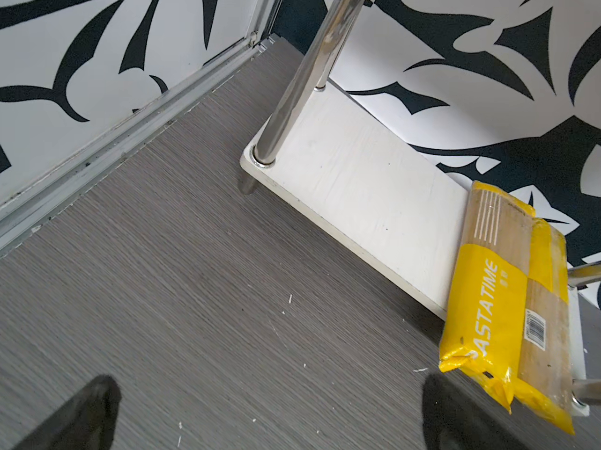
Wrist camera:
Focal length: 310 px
camera-nearest of the surface at column 40, row 19 and the surface at column 363, row 56	The surface at column 40, row 19
viewer distance to the surface at column 508, row 261	0.415 meters
the surface at column 69, row 437 distance from lens	0.062 meters
